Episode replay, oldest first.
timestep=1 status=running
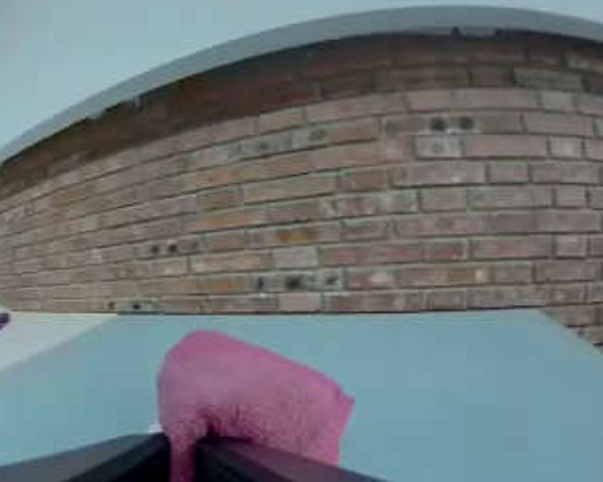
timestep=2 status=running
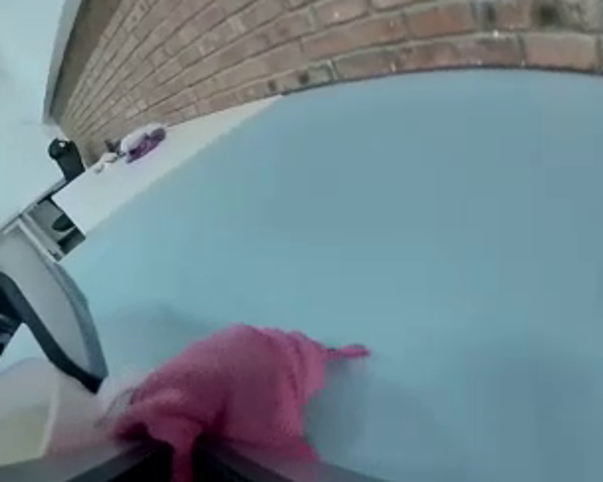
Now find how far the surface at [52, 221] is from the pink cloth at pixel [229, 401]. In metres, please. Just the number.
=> 3.545
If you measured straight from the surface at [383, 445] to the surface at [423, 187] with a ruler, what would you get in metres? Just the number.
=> 0.206
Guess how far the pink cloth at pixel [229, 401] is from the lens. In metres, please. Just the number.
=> 0.096
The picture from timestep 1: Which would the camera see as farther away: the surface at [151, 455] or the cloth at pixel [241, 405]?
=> cloth at pixel [241, 405]
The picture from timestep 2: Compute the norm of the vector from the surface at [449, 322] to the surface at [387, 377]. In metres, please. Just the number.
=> 0.045
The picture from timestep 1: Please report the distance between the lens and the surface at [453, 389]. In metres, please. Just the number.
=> 0.400
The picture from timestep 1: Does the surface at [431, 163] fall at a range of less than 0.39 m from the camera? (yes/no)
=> no
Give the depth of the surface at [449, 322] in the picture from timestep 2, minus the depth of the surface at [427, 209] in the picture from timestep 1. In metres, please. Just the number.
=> -0.571
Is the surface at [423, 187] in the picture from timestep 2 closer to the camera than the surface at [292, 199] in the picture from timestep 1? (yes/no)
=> yes
